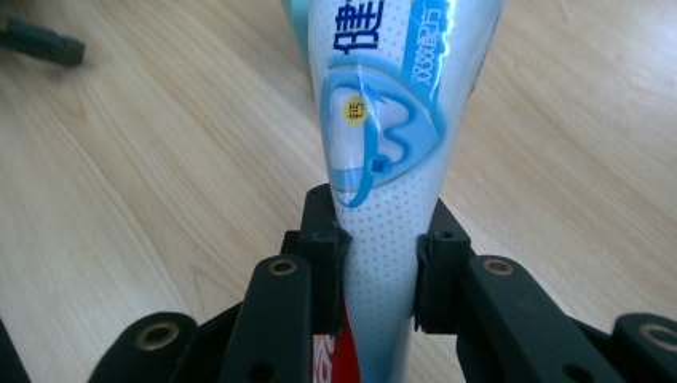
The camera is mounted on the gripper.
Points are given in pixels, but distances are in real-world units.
How far is the spot at (192, 244) to the spot at (380, 37)? Reply in plain English.
17.7 cm or so.
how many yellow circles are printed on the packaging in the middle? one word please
one
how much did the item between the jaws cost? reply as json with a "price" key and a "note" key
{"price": null, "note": "can't tell the price from the photo"}
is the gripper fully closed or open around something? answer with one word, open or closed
open
